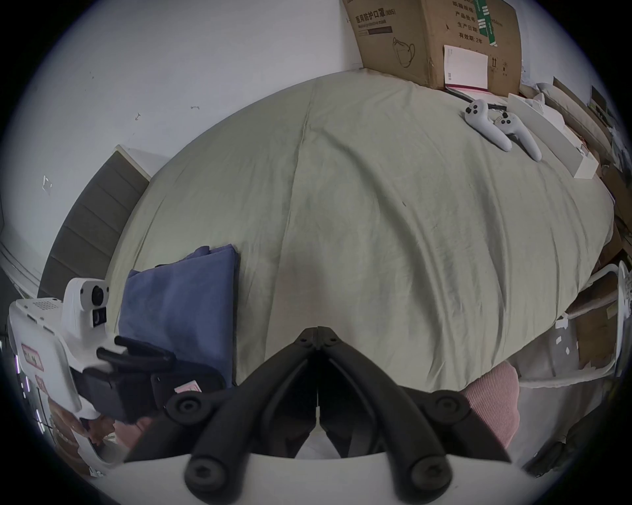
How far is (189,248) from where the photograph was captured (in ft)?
0.89

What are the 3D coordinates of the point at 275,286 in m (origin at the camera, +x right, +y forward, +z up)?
(-0.041, 0.185, -0.034)

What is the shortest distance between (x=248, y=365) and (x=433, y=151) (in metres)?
0.35

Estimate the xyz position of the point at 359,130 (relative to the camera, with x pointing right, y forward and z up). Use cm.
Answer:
(7.7, 27.9, 21.7)

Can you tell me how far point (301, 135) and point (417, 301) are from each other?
1.161 feet

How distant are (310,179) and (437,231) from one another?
6.89 inches

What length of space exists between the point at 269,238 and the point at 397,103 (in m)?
0.41

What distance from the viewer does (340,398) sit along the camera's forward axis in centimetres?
6.3

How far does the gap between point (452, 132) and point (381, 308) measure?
32.0 centimetres

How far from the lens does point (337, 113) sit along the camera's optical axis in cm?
34.2

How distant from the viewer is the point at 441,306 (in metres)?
0.13

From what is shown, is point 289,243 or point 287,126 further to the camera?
point 287,126

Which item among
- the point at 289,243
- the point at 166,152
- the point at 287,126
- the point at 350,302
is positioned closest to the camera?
the point at 350,302

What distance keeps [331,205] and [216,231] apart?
180mm

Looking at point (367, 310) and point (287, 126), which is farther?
point (287, 126)

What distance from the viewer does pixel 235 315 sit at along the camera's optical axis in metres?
0.18

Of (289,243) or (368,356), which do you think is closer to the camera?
(368,356)

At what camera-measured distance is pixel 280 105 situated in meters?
0.52

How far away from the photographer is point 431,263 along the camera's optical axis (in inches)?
5.79

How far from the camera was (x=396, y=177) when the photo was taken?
0.20 meters

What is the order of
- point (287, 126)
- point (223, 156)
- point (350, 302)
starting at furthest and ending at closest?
point (223, 156), point (287, 126), point (350, 302)

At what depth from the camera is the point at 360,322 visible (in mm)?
145

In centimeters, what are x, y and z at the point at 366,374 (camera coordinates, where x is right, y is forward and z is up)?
(1.9, 5.9, -4.5)
